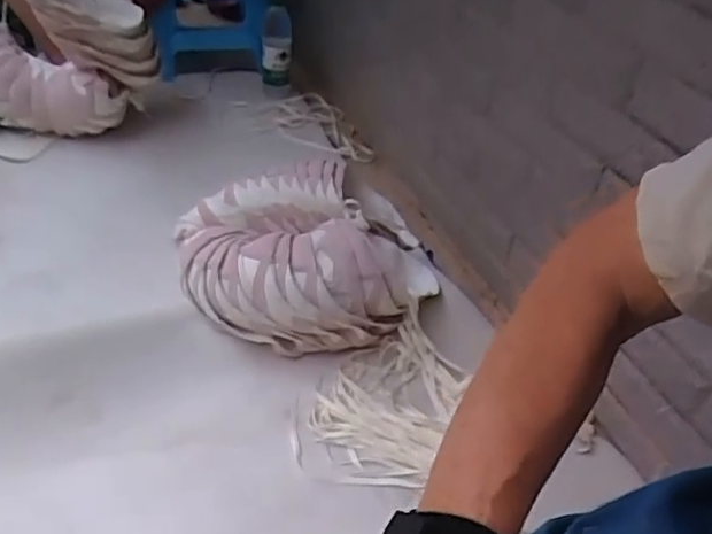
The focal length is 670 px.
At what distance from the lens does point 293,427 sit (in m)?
0.897

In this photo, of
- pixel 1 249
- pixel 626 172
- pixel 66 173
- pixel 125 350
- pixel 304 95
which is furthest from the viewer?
pixel 304 95

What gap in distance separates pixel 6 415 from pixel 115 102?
2.337 feet

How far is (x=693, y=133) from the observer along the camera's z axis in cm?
65.2

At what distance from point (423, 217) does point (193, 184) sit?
536 millimetres

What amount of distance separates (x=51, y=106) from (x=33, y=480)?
2.797 ft

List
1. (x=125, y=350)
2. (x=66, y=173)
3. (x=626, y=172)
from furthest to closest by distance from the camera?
(x=66, y=173) → (x=125, y=350) → (x=626, y=172)

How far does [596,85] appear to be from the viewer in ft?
2.521

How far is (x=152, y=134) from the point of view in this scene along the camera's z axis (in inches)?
57.87

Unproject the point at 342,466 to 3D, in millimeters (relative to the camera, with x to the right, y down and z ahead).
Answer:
(-16, 256, 864)

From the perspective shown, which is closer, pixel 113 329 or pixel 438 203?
pixel 113 329

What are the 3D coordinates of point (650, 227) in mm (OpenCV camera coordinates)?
(141, -19, 315)

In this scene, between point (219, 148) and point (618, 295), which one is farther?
point (219, 148)

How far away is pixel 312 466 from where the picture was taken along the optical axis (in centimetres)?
86.1

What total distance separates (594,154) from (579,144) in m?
0.024

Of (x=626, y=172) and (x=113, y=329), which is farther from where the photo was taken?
(x=113, y=329)

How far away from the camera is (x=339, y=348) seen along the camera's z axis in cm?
97.6

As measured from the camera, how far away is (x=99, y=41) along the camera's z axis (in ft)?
4.151

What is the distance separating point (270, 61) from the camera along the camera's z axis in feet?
5.108

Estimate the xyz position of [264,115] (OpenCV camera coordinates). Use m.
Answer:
(-0.206, -0.343, 1.539)

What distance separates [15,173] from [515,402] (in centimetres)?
129.1

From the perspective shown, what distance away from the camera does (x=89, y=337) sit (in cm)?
94.4

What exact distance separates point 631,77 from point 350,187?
22.99 inches
